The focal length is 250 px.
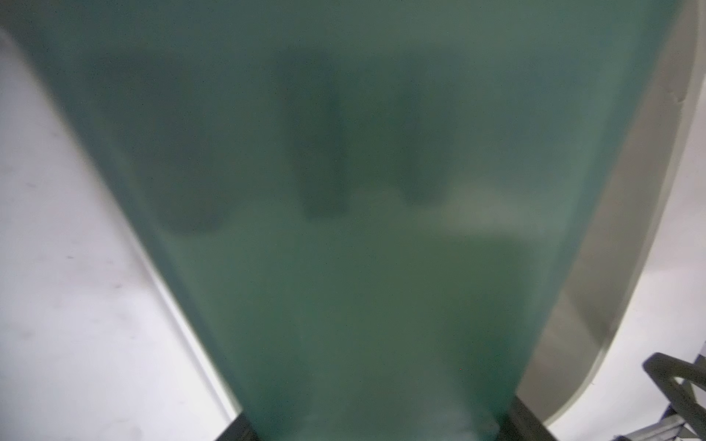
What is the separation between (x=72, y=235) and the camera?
0.296 feet

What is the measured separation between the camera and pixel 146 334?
4.33 inches

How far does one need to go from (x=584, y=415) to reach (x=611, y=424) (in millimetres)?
91

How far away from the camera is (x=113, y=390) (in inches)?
4.51

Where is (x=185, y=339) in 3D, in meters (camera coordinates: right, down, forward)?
(-0.083, 0.050, 0.116)

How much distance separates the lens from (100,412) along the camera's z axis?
0.12 meters

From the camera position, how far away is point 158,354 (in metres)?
0.12

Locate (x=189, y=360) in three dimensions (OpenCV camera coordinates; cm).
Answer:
(-8.4, 6.2, 12.1)

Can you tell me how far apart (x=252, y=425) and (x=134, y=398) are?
105 millimetres

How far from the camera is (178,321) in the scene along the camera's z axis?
0.11 metres

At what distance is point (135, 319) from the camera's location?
0.350ft

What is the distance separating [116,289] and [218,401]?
0.08 metres

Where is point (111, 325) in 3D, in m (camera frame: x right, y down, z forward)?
(-0.106, 0.040, 0.105)

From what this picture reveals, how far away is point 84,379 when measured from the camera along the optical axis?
10.9 cm

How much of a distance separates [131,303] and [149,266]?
0.02 m

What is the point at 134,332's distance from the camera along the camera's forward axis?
0.11 metres
